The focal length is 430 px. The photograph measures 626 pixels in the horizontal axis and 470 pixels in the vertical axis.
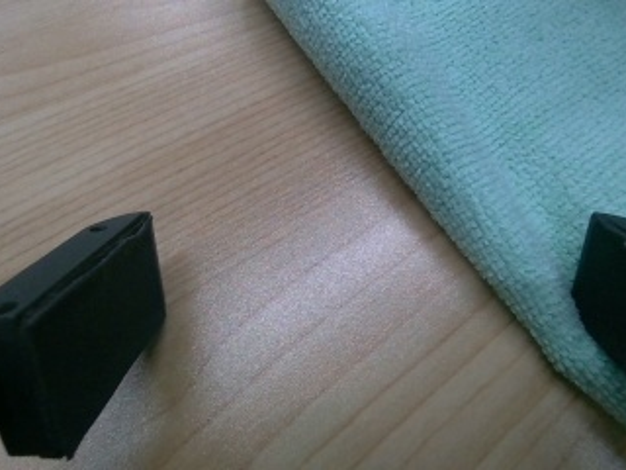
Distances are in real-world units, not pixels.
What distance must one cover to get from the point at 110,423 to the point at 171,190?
5.4cm

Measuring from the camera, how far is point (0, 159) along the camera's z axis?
0.380 feet

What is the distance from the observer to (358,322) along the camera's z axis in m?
0.095

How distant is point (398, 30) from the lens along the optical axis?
98 millimetres

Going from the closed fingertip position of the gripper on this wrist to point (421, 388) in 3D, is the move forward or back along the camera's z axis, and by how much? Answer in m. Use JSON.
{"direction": "back", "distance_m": 0.022}

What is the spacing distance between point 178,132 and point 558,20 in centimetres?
11.3

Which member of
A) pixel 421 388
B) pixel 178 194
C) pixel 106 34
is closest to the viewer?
pixel 421 388

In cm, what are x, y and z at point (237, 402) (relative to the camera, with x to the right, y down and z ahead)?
(-1.6, 3.5, 9.0)

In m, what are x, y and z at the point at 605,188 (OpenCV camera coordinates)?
(0.068, -0.011, 0.093)

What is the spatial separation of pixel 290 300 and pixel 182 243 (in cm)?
3.0

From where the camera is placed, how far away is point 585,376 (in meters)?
0.077

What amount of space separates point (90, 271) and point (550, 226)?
89 millimetres

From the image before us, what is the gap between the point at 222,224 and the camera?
106 millimetres

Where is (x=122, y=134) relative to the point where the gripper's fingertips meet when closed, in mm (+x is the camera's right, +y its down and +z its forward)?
(-69, -29, 7)

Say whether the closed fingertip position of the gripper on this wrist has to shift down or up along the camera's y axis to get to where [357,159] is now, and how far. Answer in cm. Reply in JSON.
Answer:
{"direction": "up", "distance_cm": 2.2}

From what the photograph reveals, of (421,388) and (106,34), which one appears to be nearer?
(421,388)

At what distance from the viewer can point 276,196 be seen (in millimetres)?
108

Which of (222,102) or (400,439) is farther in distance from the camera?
(222,102)

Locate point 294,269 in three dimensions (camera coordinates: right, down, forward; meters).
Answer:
(-0.004, 0.008, 0.101)

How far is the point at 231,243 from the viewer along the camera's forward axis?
10.4cm

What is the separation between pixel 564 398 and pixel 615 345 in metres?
0.020

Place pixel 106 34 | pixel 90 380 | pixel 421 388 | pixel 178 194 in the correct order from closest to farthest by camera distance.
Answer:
pixel 90 380 → pixel 421 388 → pixel 178 194 → pixel 106 34

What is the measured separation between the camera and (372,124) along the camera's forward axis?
0.320 feet

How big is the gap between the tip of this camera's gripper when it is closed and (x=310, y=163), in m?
0.027

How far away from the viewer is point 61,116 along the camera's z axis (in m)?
0.121

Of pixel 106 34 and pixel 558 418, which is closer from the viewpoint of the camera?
pixel 558 418

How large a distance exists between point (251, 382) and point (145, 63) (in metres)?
0.097
